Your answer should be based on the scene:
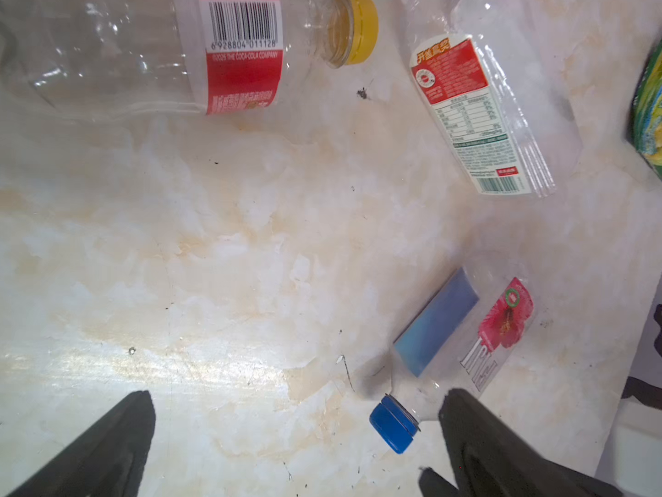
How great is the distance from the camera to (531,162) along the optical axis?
216 mm

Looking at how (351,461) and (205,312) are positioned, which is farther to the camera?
(351,461)

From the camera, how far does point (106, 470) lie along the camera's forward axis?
0.072 m

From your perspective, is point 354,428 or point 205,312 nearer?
point 205,312

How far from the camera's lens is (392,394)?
10.92 inches

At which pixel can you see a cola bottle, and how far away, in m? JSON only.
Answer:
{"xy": [145, 44], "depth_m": 0.098}

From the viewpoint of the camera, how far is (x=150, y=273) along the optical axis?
0.532ft

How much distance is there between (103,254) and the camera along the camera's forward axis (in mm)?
149

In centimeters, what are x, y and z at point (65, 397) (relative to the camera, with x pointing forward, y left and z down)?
(15.2, 14.3, 7.5)

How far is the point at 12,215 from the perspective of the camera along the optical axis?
0.127 meters

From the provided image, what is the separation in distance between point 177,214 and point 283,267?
0.074 meters

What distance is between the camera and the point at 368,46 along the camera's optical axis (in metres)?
0.160

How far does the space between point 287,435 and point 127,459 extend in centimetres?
17.0

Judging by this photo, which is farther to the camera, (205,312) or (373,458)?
(373,458)

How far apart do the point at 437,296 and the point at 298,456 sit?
0.546ft

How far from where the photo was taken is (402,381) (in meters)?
0.281

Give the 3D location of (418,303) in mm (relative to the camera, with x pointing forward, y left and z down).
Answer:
(273, -73, 43)

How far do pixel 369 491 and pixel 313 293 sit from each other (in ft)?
0.625
